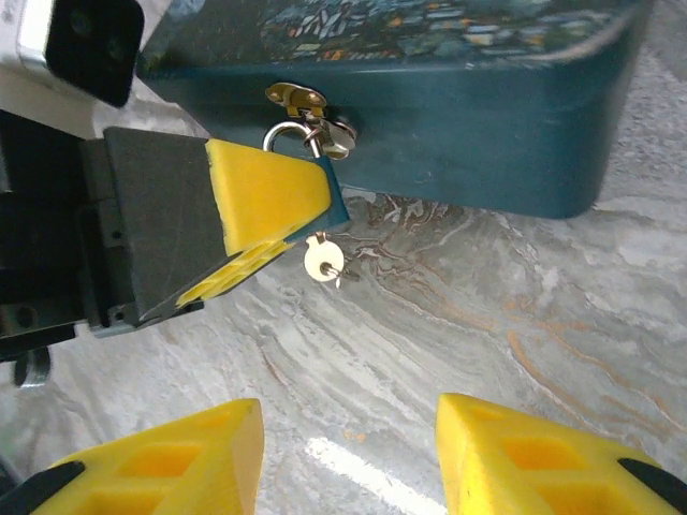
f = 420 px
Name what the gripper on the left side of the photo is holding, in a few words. A blue padlock
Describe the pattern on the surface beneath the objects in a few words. Grey marble-like swirls with brownish veins
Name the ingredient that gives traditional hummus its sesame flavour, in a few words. Tahini
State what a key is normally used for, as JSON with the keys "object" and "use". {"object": "key", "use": "opening or closing a lock"}
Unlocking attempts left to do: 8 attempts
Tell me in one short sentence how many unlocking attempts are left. There are 8 attempts left.
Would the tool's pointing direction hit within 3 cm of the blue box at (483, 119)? No
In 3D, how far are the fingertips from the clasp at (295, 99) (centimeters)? 10.2 cm
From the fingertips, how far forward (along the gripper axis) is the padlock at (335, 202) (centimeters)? 6.8 cm
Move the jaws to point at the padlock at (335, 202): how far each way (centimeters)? 0.5 cm to the left and 2.7 cm up
